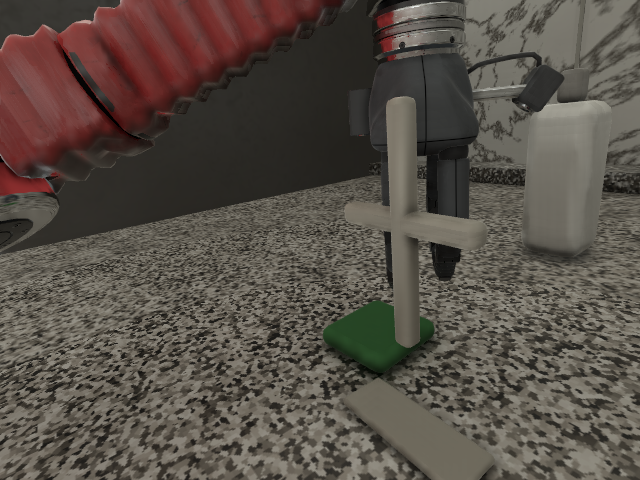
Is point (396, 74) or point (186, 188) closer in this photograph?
point (396, 74)

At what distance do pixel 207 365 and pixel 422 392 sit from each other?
0.175 metres

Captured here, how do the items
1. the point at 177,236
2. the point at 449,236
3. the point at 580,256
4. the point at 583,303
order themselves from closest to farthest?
the point at 449,236 < the point at 583,303 < the point at 580,256 < the point at 177,236

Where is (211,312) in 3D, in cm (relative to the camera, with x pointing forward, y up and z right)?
(39.9, -8.0, -11.9)

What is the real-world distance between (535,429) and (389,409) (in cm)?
8.5

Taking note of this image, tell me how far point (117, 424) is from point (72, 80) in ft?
0.726

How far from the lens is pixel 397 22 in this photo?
0.220m

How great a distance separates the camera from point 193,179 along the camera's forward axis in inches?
40.43

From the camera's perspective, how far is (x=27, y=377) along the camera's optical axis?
317mm

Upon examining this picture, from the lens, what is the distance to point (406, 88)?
217 millimetres

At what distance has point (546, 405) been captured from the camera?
232 mm

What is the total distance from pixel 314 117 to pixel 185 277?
864 millimetres

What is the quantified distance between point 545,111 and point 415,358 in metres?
0.325

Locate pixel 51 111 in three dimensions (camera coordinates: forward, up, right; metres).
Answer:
(0.192, 0.068, -0.142)

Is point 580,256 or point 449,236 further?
point 580,256

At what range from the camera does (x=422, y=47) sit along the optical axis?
0.220 meters

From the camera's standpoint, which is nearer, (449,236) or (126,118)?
(449,236)

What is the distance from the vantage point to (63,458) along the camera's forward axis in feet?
0.752

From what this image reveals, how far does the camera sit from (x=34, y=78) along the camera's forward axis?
0.189 meters

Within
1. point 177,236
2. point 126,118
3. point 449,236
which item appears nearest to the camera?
point 449,236

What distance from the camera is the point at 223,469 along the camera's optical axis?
21.0 cm

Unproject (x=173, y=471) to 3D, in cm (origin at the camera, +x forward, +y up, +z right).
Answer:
(21.2, -13.5, -8.5)

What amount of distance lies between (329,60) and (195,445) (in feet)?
4.021
